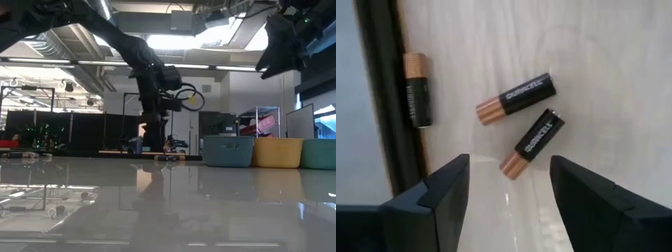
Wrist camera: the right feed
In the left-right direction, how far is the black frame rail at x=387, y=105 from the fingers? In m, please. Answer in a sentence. The lateral move that lines the hand up with the black frame rail at x=387, y=105 is 0.076 m to the left.
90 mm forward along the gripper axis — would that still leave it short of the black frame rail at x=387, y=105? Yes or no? No.
